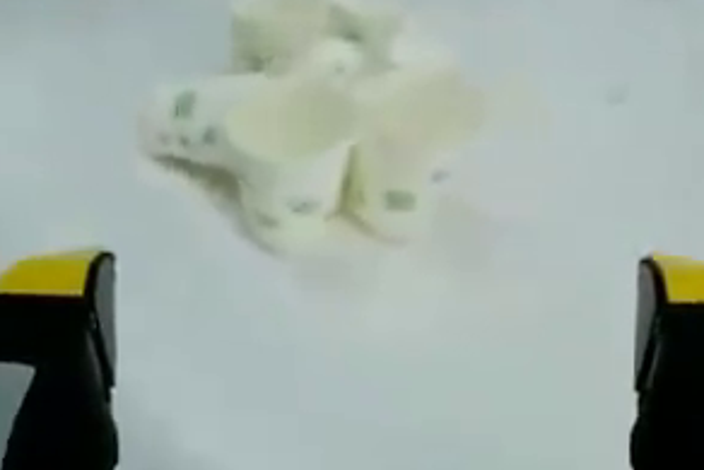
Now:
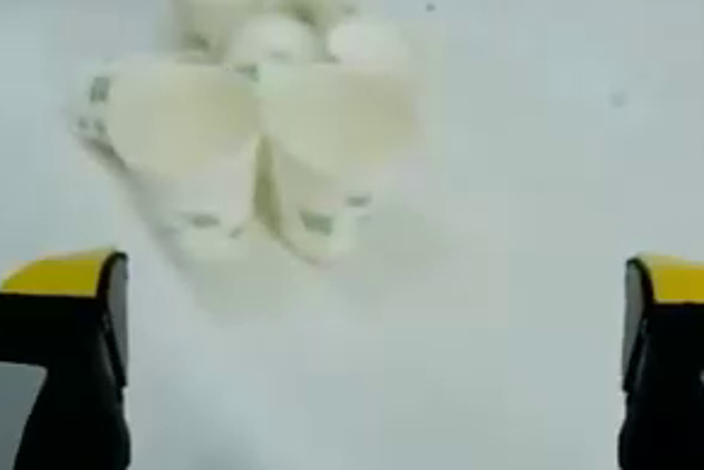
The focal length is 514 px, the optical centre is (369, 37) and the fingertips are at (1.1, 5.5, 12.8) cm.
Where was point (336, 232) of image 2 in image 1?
[417, 209]
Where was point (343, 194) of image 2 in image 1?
[427, 171]
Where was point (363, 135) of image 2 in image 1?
[439, 124]
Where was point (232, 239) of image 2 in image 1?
[325, 224]
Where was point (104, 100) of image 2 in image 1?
[187, 114]
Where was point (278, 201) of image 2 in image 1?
[360, 190]
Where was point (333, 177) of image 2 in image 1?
[417, 160]
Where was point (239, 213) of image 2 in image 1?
[332, 200]
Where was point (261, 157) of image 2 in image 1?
[349, 152]
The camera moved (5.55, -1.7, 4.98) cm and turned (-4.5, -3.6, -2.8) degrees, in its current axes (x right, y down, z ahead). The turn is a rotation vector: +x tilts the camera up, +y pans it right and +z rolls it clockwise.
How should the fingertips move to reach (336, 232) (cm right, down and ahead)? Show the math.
Same point in image 1: (417, 209)
Lens distortion: small
Corrected for the turn = (417, 209) rotated by (4.5, 3.6, 2.8) degrees = (441, 169)
Shift in x = 441 - 336 = 105 px
Pixels from centre = 441 - 369 = 72 px
Depth = (focal length * move right - pixels from centre * move ahead) / shift = (514 * 5.55 - 72 * 4.98) / 105 = (2852.7 - 358.56) / 105 = 2494.14 / 105 = 23.8 cm
Right of the camera ≈ -1.6 cm
Down from the camera ≈ 9.5 cm
From the fingertips = (right, down, depth) - fingertips = (-1.6, 9.5, 23.8) - (1.1, 5.5, 12.8) = (-2.7, 4.0, 11.0) cm
Would the fingertips close on that exact spot? no
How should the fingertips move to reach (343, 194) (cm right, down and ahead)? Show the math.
Same point in image 1: (427, 171)
Lens distortion: small
Corrected for the turn = (427, 171) rotated by (4.5, 3.6, 2.8) degrees = (453, 133)
Shift in x = 453 - 343 = 110 px
Pixels from centre = 453 - 369 = 84 px
Depth = (focal length * move right - pixels from centre * move ahead) / shift = (514 * 5.55 - 84 * 4.98) / 110 = (2852.7 - 418.32) / 110 = 2434.38 / 110 = 22.1 cm
Right of the camera ≈ -1.2 cm
Down from the camera ≈ 7.0 cm
From the fingertips = (right, down, depth) - fingertips = (-1.2, 7.0, 22.1) - (1.1, 5.5, 12.8) = (-2.3, 1.5, 9.3) cm
Would the fingertips close on that exact spot? no
